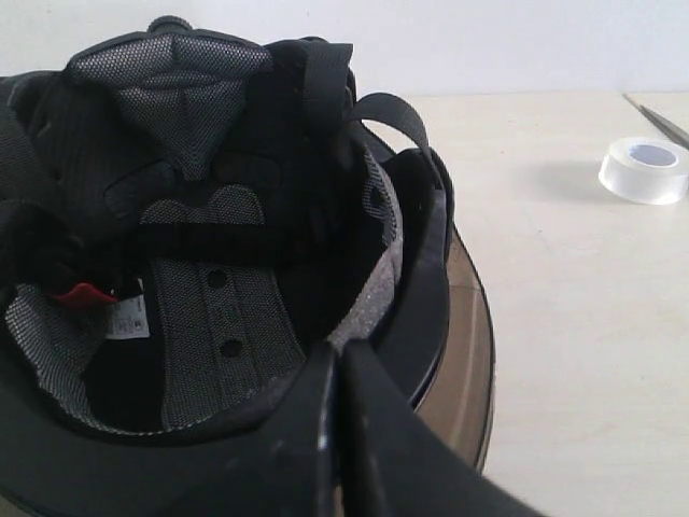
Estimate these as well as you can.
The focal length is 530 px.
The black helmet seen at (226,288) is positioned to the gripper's left.
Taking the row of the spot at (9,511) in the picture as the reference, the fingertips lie above it.
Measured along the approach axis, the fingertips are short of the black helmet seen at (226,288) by 209 mm.
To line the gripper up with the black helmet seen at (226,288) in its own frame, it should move 72 mm left and 78 mm down.
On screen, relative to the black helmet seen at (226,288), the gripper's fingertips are lower.
